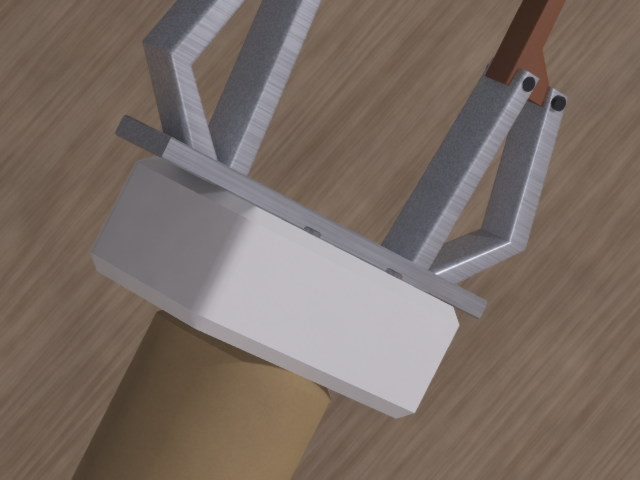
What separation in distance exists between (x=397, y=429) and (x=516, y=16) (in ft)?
2.97

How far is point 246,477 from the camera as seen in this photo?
65.1 cm

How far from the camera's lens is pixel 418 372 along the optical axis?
67.7cm

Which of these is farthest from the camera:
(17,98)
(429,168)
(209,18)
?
(17,98)

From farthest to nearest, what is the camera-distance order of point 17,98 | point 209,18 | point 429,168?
point 17,98 → point 429,168 → point 209,18

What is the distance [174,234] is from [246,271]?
0.03m

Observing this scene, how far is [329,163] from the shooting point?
5.262 feet

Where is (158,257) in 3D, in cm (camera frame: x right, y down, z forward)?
(-4.2, 0.5, 64.1)

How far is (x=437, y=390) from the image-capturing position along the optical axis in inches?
62.64

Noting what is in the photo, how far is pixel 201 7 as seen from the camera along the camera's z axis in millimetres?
621

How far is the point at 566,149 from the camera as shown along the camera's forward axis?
1.60 meters

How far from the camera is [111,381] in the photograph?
5.220 feet

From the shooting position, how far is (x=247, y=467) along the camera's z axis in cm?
65.0

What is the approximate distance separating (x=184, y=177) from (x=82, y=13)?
981 mm

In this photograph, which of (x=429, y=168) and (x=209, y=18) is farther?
(x=429, y=168)

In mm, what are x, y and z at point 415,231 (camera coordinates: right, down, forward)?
(27, -2, 695)

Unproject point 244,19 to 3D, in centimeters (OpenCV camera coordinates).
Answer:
(-5.0, -14.5, 161.2)

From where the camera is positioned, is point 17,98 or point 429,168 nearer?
point 429,168

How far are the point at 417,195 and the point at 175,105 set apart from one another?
0.10 m

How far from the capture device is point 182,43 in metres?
0.62

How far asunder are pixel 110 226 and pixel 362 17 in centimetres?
96.9

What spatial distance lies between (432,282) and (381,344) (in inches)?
1.42

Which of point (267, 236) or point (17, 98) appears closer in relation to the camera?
point (267, 236)
